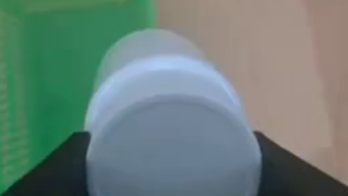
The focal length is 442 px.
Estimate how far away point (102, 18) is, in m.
0.333
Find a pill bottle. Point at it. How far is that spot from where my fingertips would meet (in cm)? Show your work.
Where the fingertips would meet: pixel (159, 150), depth ≈ 10.9 cm
Pill bottle: pixel (166, 147), depth ≈ 8.8 cm
Ahead = object depth - fingertip depth = 8.8 - 10.9 = -2.1 cm
Right of the fingertips ≈ -0.1 cm
Down from the fingertips ≈ -0.4 cm
Straight-line distance = √(ahead² + right² + down²) = √((-2.1)² + (-0.1)² + (-0.4)²) = 2.1 cm
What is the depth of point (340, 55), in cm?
31.8
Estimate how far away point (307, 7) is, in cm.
32.1
